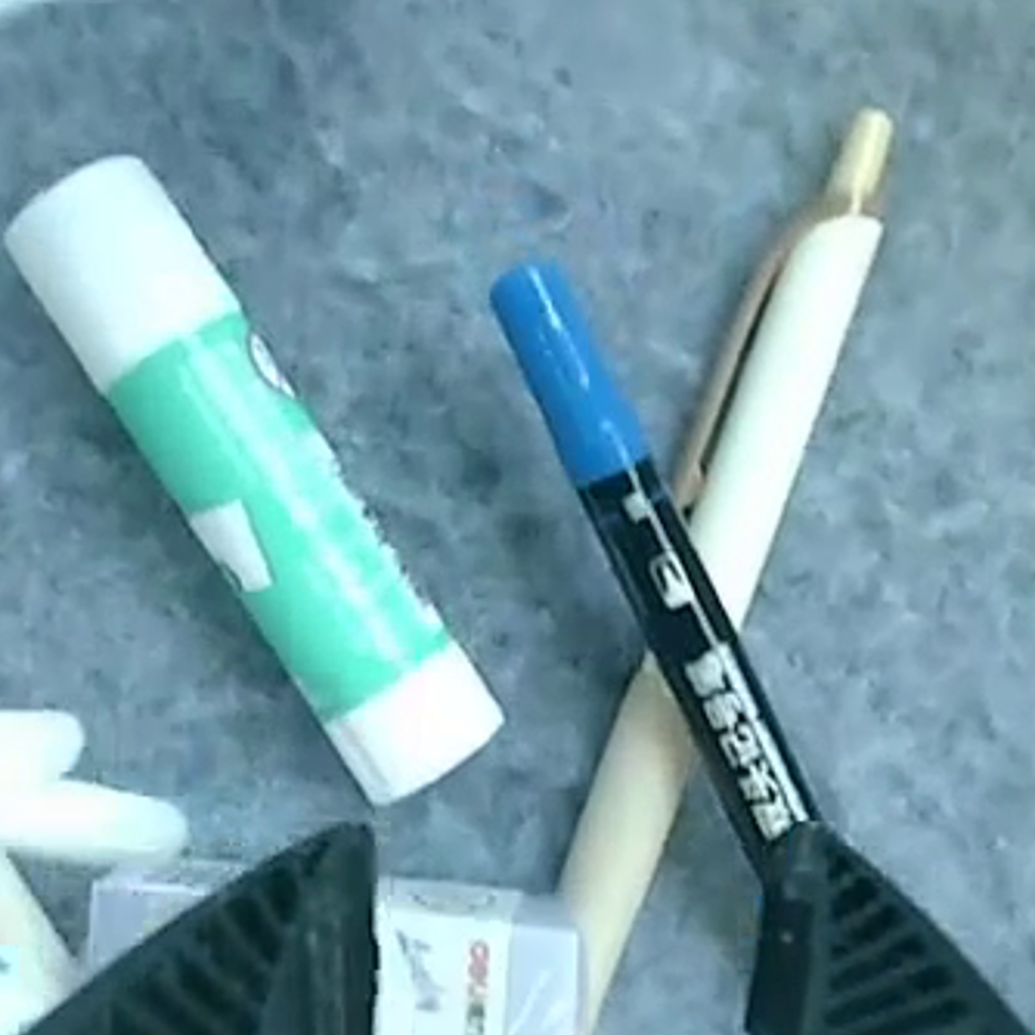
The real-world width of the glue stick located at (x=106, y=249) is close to 2 cm.
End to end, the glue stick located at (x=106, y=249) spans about 8 cm.
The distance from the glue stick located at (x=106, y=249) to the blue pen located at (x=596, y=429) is 6 cm.
